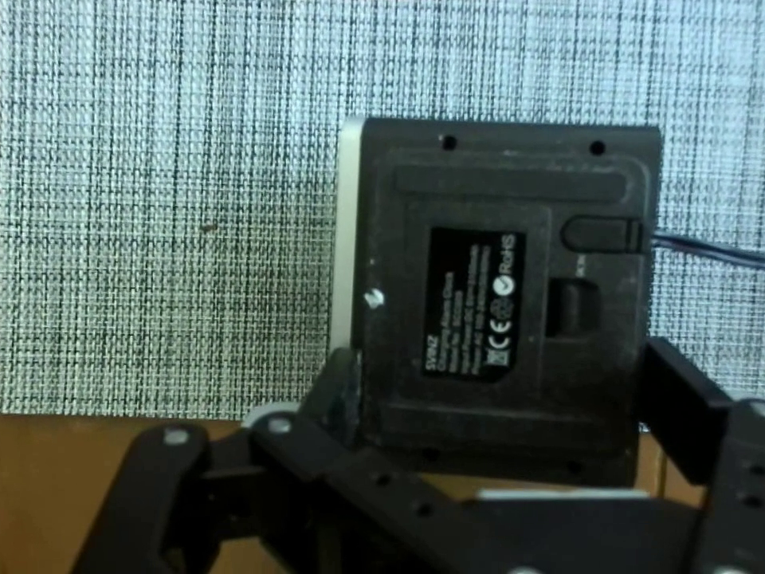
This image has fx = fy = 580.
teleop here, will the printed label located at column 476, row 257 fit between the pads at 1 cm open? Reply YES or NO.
NO
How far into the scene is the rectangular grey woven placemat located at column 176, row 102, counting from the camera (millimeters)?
Approximately 204 mm
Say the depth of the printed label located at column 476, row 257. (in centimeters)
Approximately 15.1 cm
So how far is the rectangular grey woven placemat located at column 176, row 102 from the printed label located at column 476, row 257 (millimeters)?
Approximately 125 mm
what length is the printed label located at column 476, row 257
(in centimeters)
Approximately 3.9 cm
